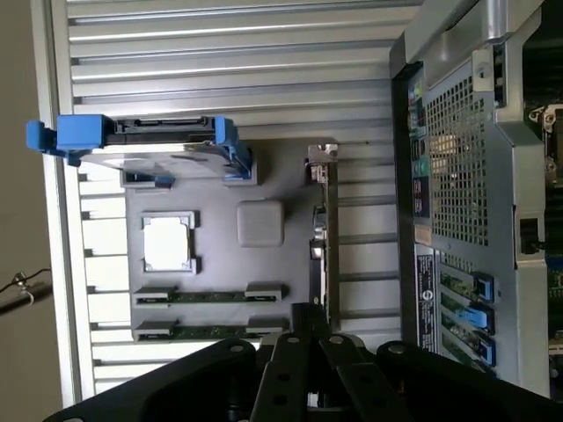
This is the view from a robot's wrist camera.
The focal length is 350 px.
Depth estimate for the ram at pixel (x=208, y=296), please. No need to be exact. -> Roughly 34 centimetres.
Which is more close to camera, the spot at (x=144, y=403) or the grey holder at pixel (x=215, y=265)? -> Pretty sure it's the spot at (x=144, y=403).
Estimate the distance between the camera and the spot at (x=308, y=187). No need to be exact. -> I'd say 35 centimetres.
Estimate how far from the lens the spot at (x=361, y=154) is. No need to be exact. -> Maybe 36 centimetres.
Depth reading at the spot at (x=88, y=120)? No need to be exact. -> 20 centimetres from the camera.
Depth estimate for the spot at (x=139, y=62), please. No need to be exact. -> About 36 centimetres.
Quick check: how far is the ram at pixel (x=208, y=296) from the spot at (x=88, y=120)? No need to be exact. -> Around 20 centimetres, point to point.
